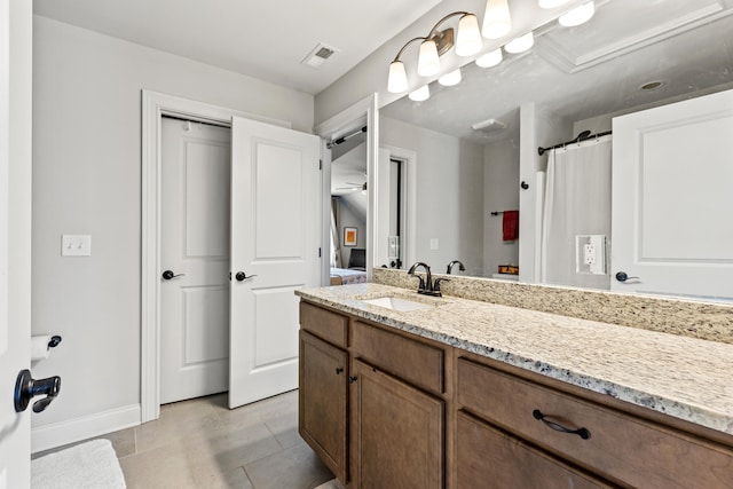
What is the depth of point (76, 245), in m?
1.992
